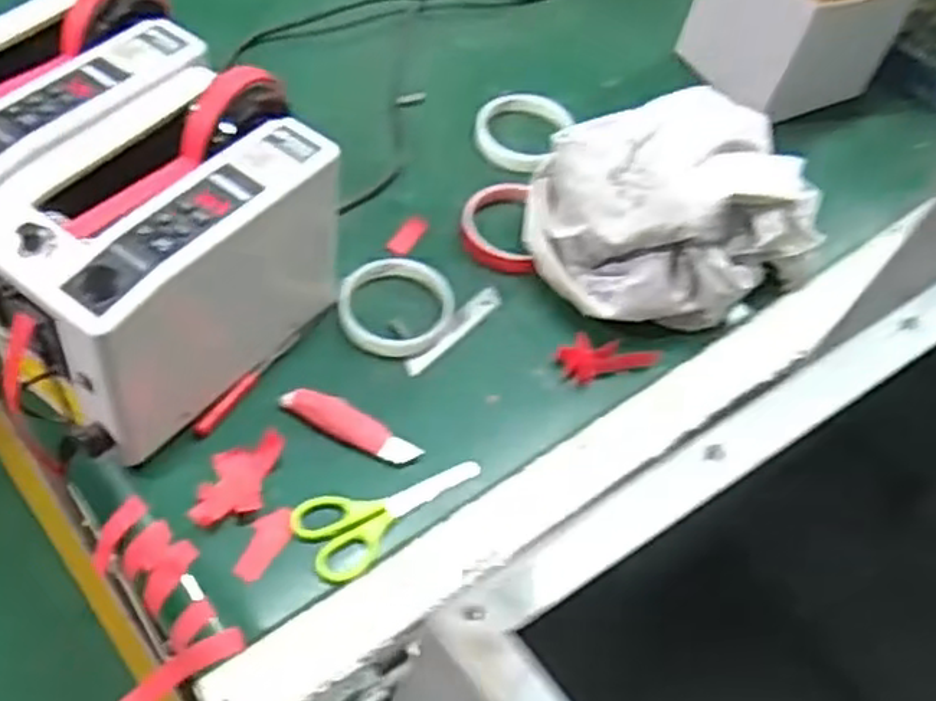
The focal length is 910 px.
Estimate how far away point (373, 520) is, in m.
0.601
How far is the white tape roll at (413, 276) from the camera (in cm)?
69.4
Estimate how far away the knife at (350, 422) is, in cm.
63.5
